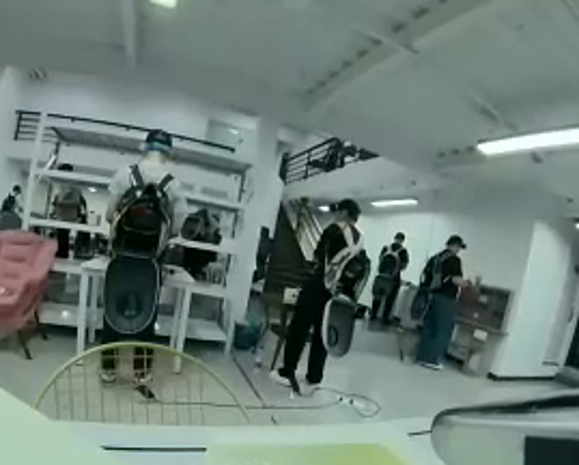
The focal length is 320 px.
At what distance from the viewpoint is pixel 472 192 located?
196.62 inches

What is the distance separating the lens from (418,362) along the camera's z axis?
4083mm

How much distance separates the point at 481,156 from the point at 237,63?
2908 mm

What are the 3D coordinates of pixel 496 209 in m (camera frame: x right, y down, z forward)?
(3.033, -0.449, 4.597)

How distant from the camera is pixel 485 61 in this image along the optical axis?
2.300 metres

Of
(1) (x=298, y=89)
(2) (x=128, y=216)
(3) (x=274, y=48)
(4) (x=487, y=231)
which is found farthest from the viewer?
(4) (x=487, y=231)

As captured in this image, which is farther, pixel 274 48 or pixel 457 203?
pixel 457 203

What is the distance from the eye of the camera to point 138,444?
279mm

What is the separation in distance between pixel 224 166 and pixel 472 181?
380.5cm

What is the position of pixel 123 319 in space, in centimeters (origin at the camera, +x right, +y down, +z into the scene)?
(-92.8, 45.9, 162.1)

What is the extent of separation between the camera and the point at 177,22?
99.80 inches

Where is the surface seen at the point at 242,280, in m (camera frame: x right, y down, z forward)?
(-0.467, 0.473, 3.189)

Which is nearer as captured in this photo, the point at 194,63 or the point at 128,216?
the point at 128,216

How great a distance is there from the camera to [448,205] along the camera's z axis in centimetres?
530.8

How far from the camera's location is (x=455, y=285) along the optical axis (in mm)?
4293

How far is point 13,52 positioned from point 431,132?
14.656 ft

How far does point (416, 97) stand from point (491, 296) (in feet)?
9.490

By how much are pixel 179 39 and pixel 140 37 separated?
0.347m

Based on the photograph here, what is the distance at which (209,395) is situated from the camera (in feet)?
6.248

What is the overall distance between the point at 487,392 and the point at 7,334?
16.516ft

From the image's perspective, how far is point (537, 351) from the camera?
4.332 metres

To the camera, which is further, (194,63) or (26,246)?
(194,63)

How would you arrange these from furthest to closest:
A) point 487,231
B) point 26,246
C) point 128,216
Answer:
point 487,231
point 26,246
point 128,216
